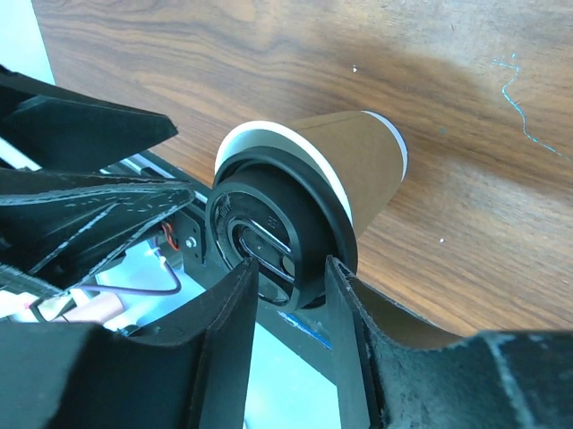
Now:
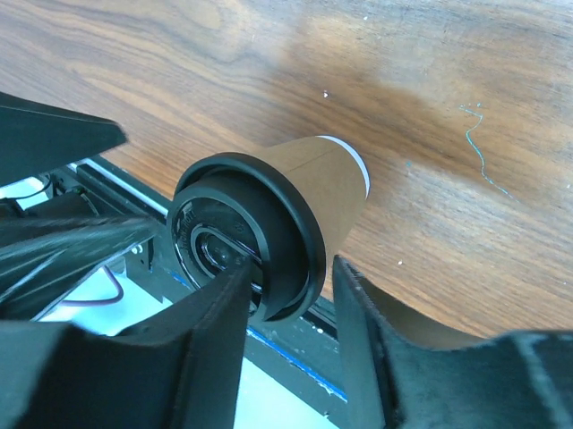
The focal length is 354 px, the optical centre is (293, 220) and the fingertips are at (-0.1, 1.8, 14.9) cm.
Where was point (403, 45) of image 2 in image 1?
[427, 5]
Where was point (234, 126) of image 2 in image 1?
[272, 113]
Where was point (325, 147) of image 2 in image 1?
[352, 113]
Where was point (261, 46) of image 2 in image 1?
[292, 31]
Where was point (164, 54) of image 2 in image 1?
[208, 52]
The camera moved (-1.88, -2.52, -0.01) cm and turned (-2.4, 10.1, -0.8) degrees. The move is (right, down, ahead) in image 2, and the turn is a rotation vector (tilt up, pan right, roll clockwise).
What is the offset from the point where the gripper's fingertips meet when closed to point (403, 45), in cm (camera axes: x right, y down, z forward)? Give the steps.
In image 1: (427, 5)
Lens distortion: small
With the camera's turn undone = (427, 5) rotated by (2.4, -10.1, 0.8) degrees = (365, -3)
Disparity in y = -3 - 45 = -48 px
Pixels from centre = -3 - 220 = -223 px
Depth = (focal length * move down - pixels from centre * move ahead) / disparity = (354 * (-2.52) - (-223) * (-0.01)) / (-48) = (-892.08 - 2.23) / (-48) = -894.31 / (-48) = 18.6 cm
Right of the camera = (x - centre x) * depth / focal length = (403 - 293) * 18.6 / 354 = 5.8 cm
Down from the camera = (y - centre y) * depth / focal length = (45 - 220) * 18.6 / 354 = -9.2 cm
From the fingertips = (right, down, depth) - fingertips = (5.8, -9.2, 18.6) - (-0.1, 1.8, 14.9) = (5.9, -11.0, 3.7) cm
If I closed now, would that point be between the fingertips? no
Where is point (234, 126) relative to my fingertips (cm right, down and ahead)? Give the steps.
In image 1: (272, 113)
Lens distortion: small
With the camera's turn undone = (272, 113) rotated by (2.4, -10.1, 0.8) degrees = (209, 93)
Disparity in y = 93 - 126 = -33 px
Pixels from centre = 93 - 220 = -127 px
Depth = (focal length * move down - pixels from centre * move ahead) / disparity = (354 * (-2.52) - (-127) * (-0.01)) / (-33) = (-892.08 - 1.27) / (-33) = -893.35 / (-33) = 27.1 cm
Right of the camera = (x - centre x) * depth / focal length = (234 - 293) * 27.1 / 354 = -4.5 cm
Down from the camera = (y - centre y) * depth / focal length = (126 - 220) * 27.1 / 354 = -7.2 cm
From the fingertips = (right, down, depth) - fingertips = (-4.5, -7.2, 27.1) - (-0.1, 1.8, 14.9) = (-4.4, -9.0, 12.2) cm
If I closed now, would that point be between the fingertips? no
